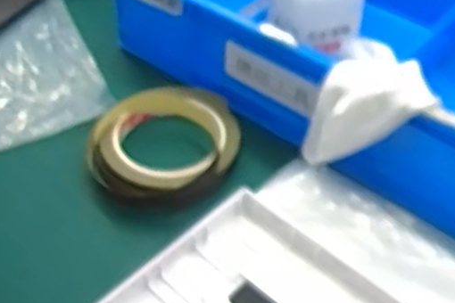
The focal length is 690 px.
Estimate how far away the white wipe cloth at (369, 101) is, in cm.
45.3
